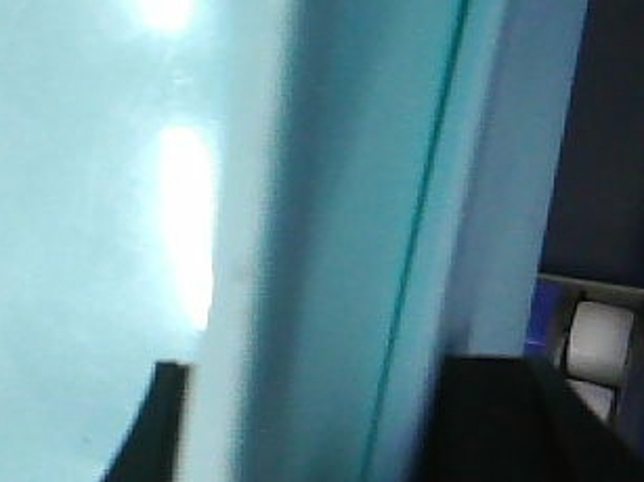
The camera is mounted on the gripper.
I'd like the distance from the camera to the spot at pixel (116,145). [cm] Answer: 18.1 cm.
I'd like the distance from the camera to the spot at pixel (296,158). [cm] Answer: 6.9 cm.
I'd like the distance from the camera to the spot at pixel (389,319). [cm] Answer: 9.5 cm.
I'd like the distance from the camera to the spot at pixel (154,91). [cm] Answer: 17.8 cm.
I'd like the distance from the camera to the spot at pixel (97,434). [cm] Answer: 19.0 cm.
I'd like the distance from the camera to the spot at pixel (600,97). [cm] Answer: 46.9 cm.
